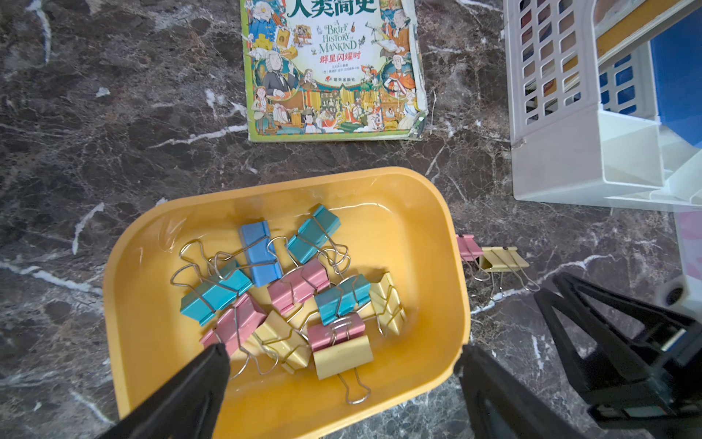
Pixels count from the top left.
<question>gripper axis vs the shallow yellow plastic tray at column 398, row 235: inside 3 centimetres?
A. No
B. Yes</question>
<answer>A. No</answer>
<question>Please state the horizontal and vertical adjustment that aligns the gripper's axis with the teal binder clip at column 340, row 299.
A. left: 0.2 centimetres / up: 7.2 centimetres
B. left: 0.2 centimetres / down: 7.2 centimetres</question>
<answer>B. left: 0.2 centimetres / down: 7.2 centimetres</answer>
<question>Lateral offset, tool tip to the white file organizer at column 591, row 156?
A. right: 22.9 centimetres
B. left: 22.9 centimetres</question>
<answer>A. right: 22.9 centimetres</answer>
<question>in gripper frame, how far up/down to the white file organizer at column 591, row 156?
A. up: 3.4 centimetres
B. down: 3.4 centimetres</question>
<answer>A. up: 3.4 centimetres</answer>
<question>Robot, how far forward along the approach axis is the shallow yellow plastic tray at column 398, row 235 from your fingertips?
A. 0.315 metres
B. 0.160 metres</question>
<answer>B. 0.160 metres</answer>
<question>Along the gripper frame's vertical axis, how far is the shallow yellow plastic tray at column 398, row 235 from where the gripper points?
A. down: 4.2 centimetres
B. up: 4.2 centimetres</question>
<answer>A. down: 4.2 centimetres</answer>
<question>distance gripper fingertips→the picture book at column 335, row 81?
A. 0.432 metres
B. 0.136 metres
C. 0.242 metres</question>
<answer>C. 0.242 metres</answer>
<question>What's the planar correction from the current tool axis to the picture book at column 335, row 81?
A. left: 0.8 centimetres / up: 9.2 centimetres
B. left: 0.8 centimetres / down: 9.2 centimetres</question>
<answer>A. left: 0.8 centimetres / up: 9.2 centimetres</answer>
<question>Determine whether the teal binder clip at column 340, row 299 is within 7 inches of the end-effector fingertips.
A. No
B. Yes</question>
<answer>B. Yes</answer>
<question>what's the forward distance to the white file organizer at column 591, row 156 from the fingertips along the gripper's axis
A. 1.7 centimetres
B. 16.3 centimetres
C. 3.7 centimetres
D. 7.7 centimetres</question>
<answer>B. 16.3 centimetres</answer>
